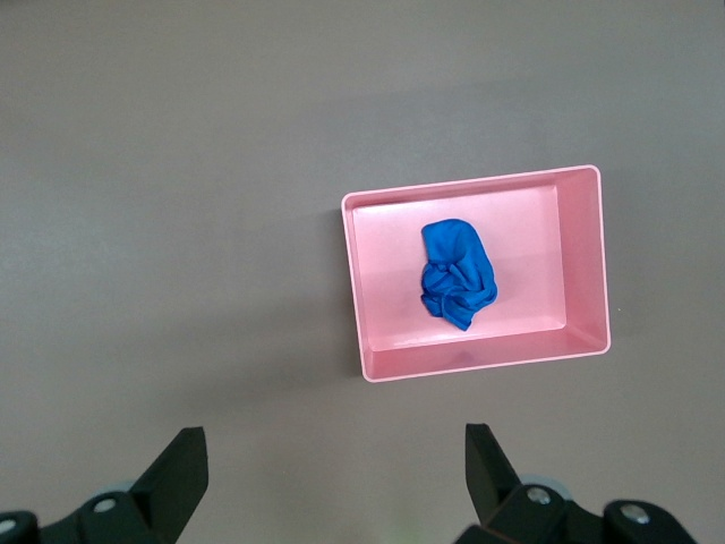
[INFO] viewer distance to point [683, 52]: 606mm.
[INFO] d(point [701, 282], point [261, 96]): 696mm.
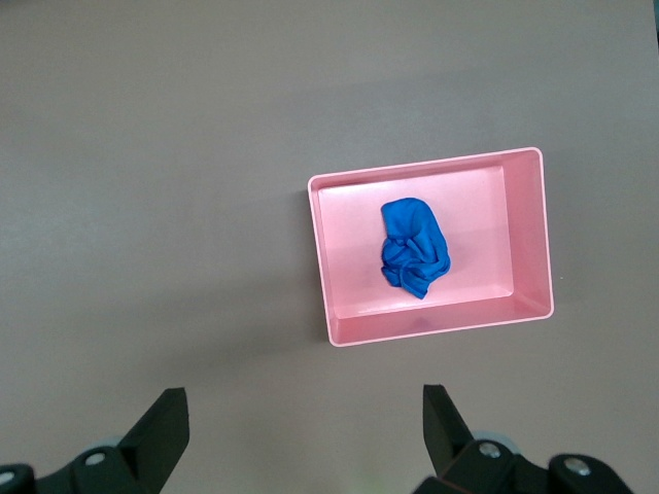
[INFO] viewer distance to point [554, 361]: 666mm.
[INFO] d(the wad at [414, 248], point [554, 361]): 320mm.
